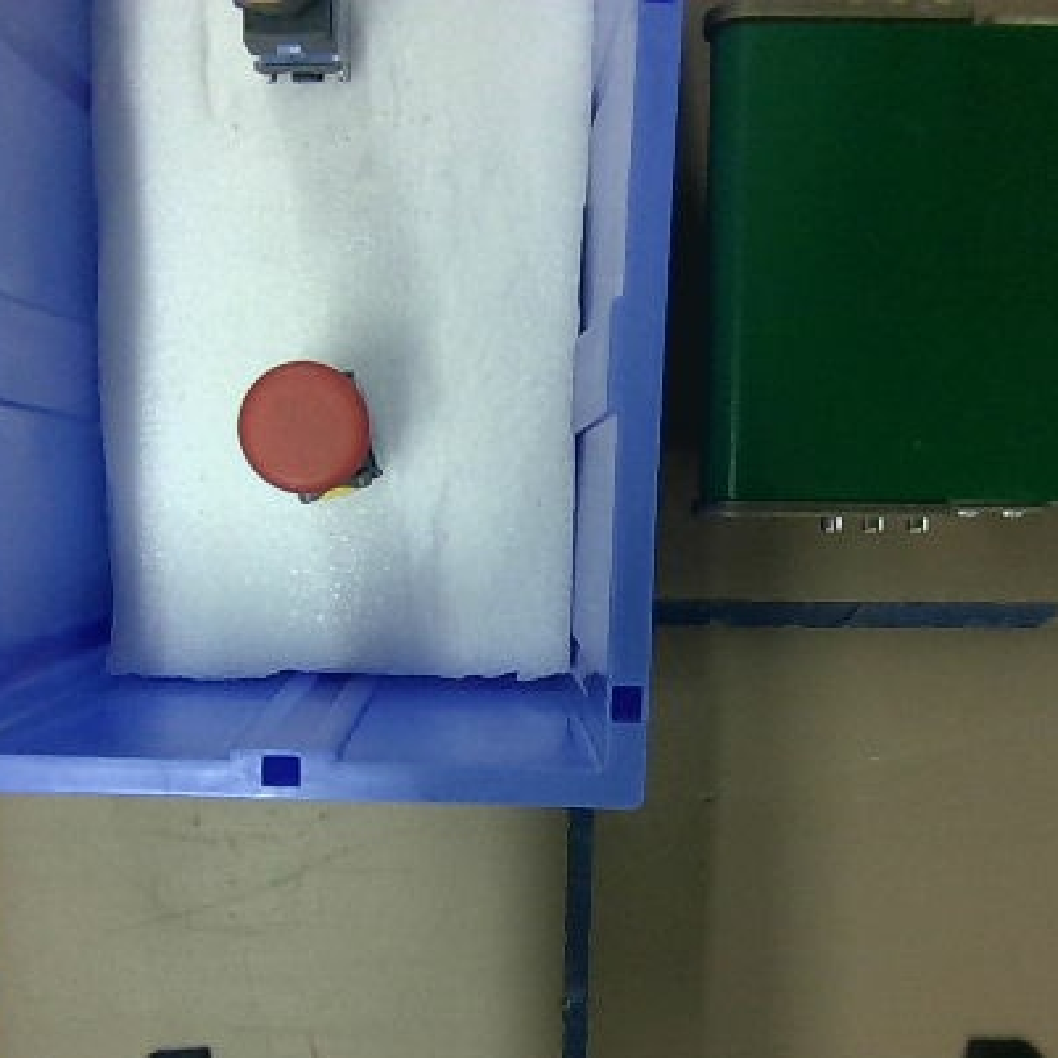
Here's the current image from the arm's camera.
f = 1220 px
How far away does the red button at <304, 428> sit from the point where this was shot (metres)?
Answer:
Looks like 0.351 metres.
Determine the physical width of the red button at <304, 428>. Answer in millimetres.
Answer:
Something like 37 millimetres.
